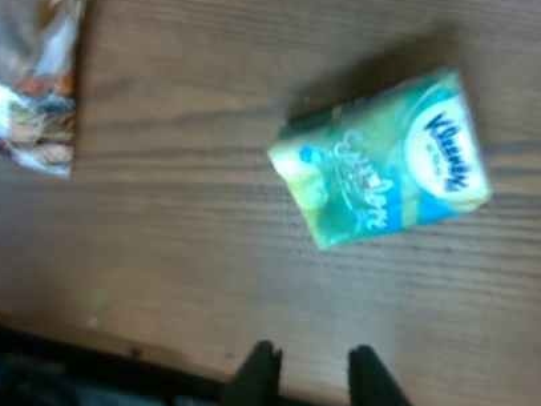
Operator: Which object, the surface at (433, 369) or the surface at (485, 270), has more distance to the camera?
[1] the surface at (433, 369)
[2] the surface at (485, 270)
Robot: [1] the surface at (433, 369)
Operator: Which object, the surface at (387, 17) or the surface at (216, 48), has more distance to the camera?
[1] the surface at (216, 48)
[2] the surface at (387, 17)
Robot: [1] the surface at (216, 48)
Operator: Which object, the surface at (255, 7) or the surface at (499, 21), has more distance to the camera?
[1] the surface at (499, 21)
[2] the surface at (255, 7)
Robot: [2] the surface at (255, 7)
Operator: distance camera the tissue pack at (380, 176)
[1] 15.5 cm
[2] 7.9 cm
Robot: [1] 15.5 cm
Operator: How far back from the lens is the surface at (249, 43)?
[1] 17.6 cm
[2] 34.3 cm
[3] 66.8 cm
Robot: [1] 17.6 cm
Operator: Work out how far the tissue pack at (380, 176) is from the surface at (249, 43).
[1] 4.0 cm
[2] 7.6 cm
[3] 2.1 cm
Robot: [2] 7.6 cm
